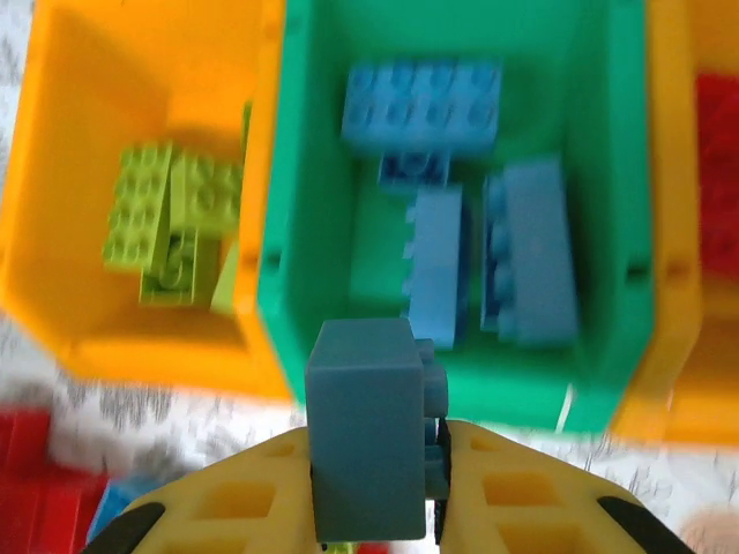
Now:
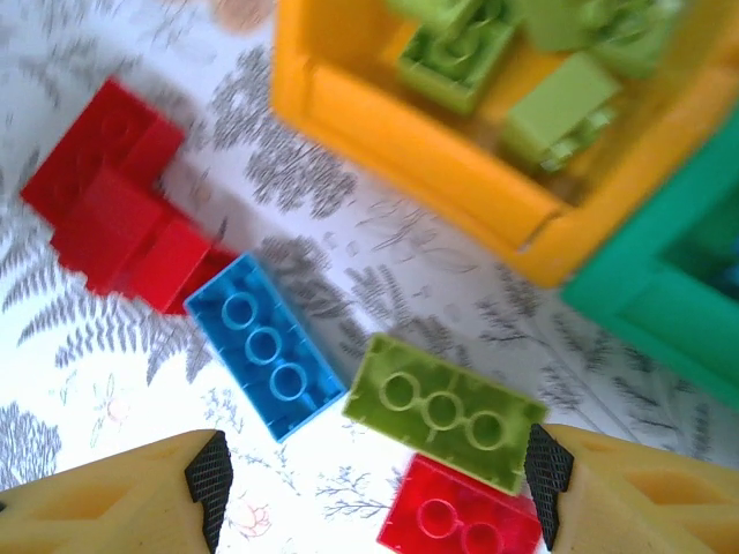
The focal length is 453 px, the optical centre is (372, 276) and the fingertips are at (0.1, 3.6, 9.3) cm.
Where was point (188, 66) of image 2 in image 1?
[32, 361]
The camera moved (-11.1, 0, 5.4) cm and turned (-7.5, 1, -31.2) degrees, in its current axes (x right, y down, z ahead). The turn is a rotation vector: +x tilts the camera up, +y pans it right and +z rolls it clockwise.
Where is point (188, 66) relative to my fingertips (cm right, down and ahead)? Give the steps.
In image 1: (32, 361)
Lens distortion: small
Corrected for the turn = (32, 361) rotated by (7.5, -1, 31.2) degrees = (37, 110)
Parallax in x = 37 - 188 = -151 px
Pixels from centre = 37 - 372 = -335 px
Depth = (focal length * move right - pixels from centre * move ahead) / parallax = (453 * (-11.1) - (-335) * 5.4) / (-151) = (-5028.3 - (-1809)) / (-151) = -3219.3 / (-151) = 21.3 cm
Right of the camera ~ -8.8 cm
Down from the camera ~ -10.0 cm
Offset = (right, down, depth) - fingertips = (-8.8, -10.0, 21.3) - (0.1, 3.6, 9.3) = (-8.9, -13.6, 12.0) cm
Between the fingers? no
